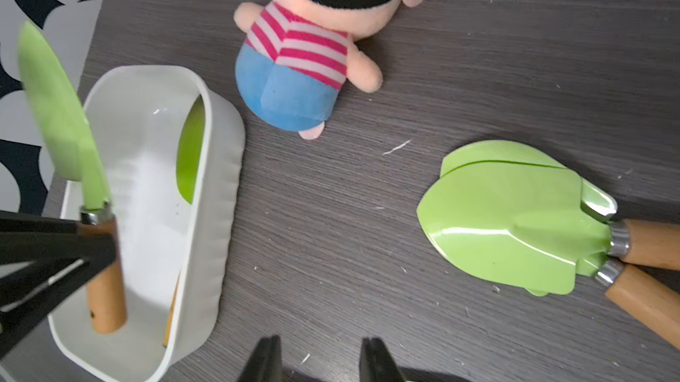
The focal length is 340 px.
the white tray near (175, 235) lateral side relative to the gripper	Left
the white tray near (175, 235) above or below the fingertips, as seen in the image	Above
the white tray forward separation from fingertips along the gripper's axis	21.7 cm
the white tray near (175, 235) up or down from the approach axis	Down
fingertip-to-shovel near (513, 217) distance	16.9 cm
